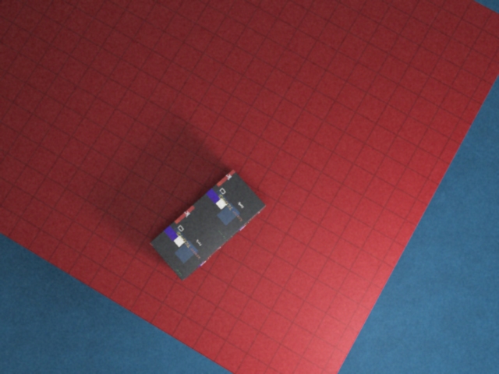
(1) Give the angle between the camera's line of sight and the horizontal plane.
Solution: roughly 83 deg
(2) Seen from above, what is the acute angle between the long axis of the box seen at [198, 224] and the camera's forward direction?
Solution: roughly 52 deg
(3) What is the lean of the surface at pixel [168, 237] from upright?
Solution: roughly 90 deg
